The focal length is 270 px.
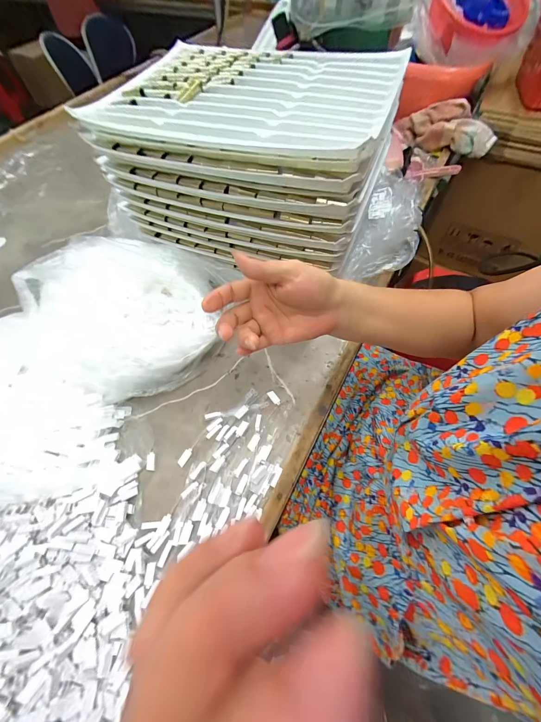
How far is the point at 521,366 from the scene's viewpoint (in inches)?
7.84

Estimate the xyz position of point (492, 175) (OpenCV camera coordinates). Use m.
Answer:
(0.552, -0.462, 0.682)

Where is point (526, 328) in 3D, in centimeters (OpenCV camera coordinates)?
(21.3, -2.7, 22.8)

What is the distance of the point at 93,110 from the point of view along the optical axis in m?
0.39

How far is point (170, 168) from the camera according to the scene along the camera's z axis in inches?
15.01

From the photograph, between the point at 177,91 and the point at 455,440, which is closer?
the point at 455,440

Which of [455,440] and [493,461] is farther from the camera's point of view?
[455,440]

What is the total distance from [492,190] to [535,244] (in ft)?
0.69

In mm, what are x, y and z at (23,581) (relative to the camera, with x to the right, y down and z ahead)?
(-254, 227, 282)

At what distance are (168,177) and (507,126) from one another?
78.6 centimetres

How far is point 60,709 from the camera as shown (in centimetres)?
25.1

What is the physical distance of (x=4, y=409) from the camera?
0.37 meters

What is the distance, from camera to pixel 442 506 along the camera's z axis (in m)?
0.22

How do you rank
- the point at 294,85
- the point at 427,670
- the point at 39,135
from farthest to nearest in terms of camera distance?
the point at 39,135 > the point at 294,85 > the point at 427,670

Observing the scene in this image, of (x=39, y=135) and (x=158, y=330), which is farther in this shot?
(x=39, y=135)

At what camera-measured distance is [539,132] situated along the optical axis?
61.5cm

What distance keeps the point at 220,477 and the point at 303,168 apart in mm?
396

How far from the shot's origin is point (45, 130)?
0.85m

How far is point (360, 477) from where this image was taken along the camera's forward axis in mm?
380

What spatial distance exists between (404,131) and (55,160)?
944 millimetres

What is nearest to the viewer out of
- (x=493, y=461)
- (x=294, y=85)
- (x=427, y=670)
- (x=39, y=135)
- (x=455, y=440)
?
(x=493, y=461)

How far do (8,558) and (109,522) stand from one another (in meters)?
0.09

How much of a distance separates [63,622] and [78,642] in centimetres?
2.6
